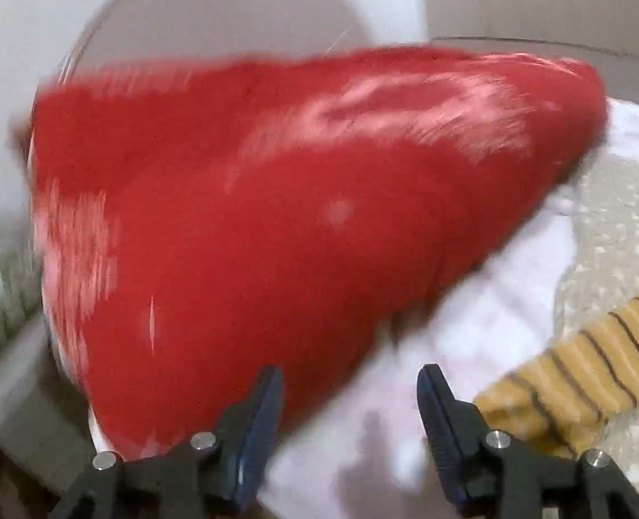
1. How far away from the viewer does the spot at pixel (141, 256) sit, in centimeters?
Approximately 20.0 centimeters
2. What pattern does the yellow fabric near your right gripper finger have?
It has dark stripes running across it.
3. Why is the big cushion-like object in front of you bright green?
It isn't green; the big cushion-like object is red.
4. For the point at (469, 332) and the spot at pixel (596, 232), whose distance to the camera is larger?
The spot at pixel (596, 232)
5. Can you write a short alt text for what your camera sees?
A robot's two dark gripper fingers reach toward a heap of colorful fabrics.
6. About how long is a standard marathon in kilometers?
About 42 kilometers
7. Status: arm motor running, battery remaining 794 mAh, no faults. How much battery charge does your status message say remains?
794 mAh
